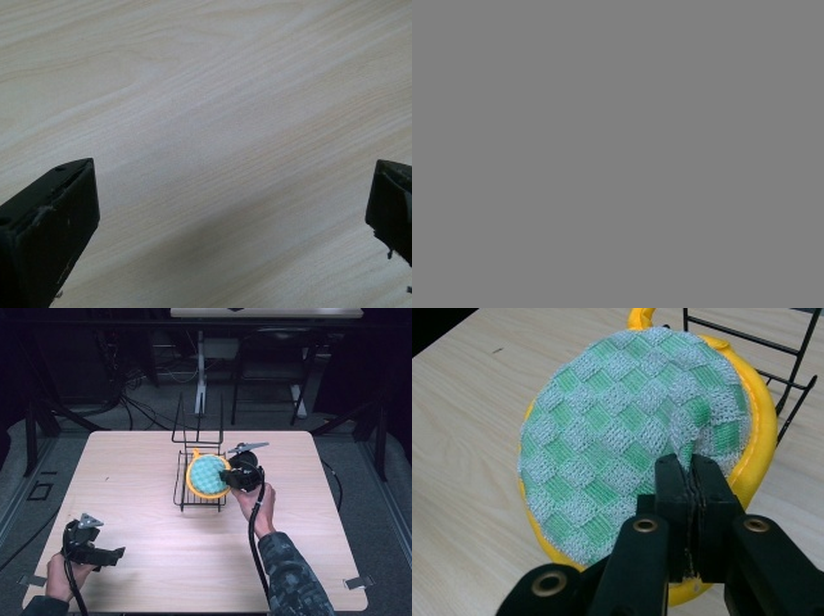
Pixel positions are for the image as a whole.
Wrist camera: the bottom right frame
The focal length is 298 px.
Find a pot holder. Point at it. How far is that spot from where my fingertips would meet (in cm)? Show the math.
Where the fingertips would meet: at (680, 477), depth ≈ 11.2 cm
Pot holder: at (628, 433), depth ≈ 11.6 cm
Forward = object depth − fingertip depth = 11.6 − 11.2 = 0.4 cm
Right of the fingertips ≈ -2.0 cm
Down from the fingertips ≈ -1.7 cm
Distance = √(forward² + right² + down²) = √(0.4² + (-2.0)² + (-1.7)²) = 2.7 cm
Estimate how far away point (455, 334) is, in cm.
43.0
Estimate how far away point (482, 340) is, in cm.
41.1
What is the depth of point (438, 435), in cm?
33.0
